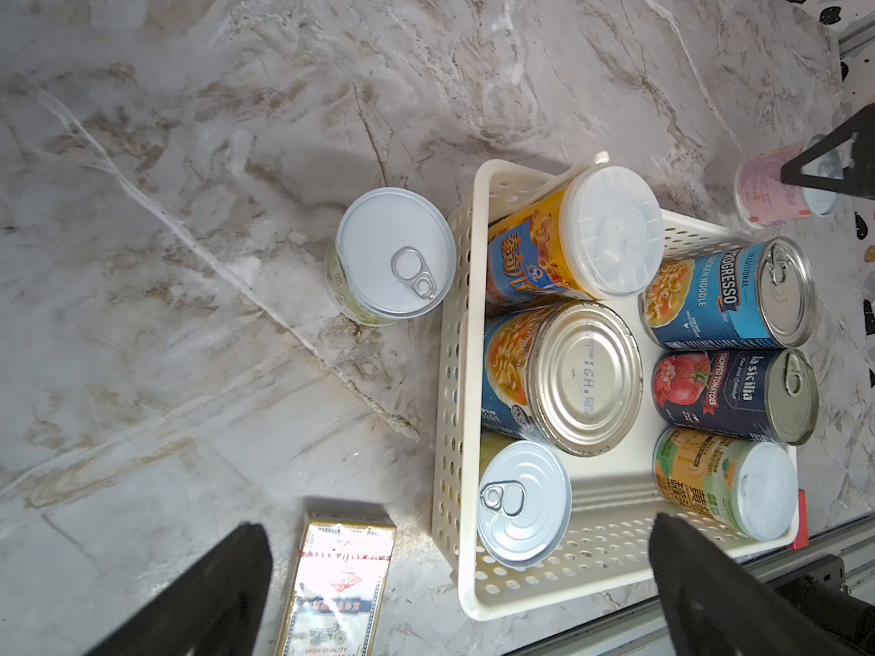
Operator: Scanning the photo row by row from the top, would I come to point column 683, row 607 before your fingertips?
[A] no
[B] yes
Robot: [A]
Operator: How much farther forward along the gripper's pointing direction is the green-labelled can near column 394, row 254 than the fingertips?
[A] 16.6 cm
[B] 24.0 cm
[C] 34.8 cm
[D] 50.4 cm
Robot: [A]
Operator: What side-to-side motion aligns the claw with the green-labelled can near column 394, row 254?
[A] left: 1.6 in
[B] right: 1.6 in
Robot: [A]
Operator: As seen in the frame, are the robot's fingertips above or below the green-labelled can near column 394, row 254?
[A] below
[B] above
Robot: [A]
